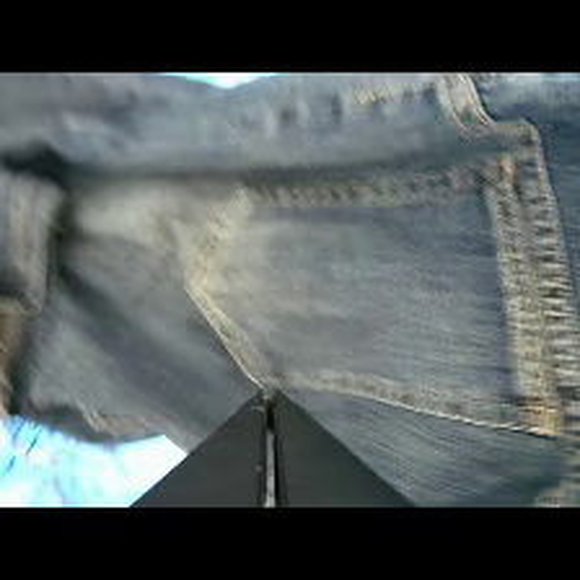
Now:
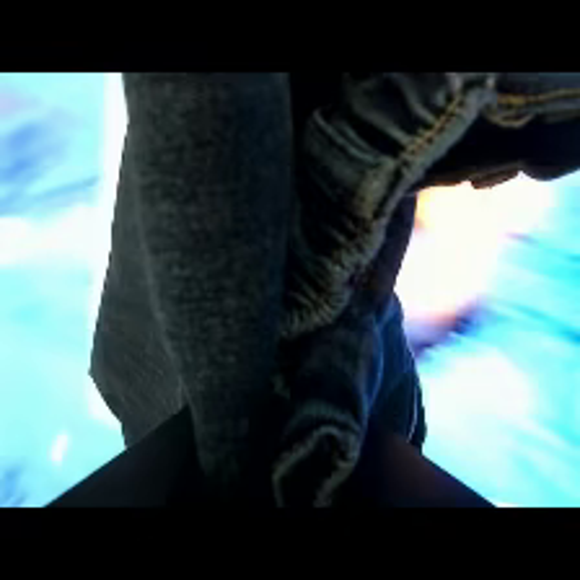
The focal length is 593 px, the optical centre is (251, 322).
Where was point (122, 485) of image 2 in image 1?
on the gripper
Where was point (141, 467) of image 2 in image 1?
on the gripper
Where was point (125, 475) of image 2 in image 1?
on the gripper
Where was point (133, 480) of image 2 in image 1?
on the gripper
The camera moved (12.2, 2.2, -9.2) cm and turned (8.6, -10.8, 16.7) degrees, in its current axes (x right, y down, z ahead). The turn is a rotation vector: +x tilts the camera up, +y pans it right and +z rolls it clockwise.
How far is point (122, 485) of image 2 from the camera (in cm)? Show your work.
In image 1: it moves with the camera, so can't triangulate
Depth by eye: about 12.6 cm
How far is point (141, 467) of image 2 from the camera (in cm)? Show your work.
In image 1: it moves with the camera, so can't triangulate
Depth by eye: about 12.9 cm
